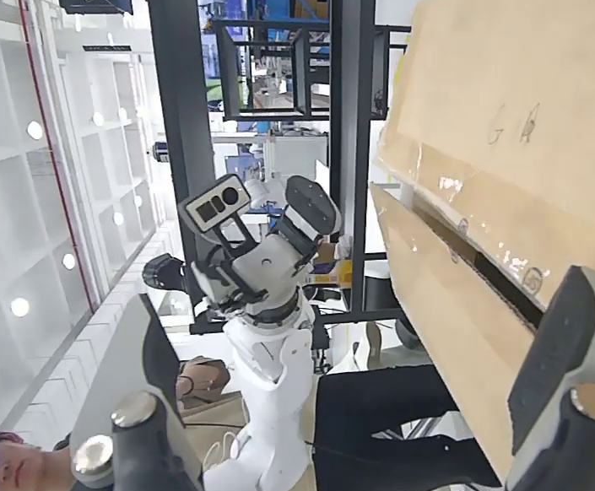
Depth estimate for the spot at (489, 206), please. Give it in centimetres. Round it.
16 centimetres.

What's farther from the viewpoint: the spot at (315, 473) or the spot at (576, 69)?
The spot at (315, 473).

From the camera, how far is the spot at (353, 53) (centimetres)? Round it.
76 centimetres.

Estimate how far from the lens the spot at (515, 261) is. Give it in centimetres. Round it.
14 centimetres.

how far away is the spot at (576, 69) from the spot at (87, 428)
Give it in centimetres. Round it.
15 centimetres.

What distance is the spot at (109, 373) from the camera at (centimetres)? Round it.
9 centimetres.

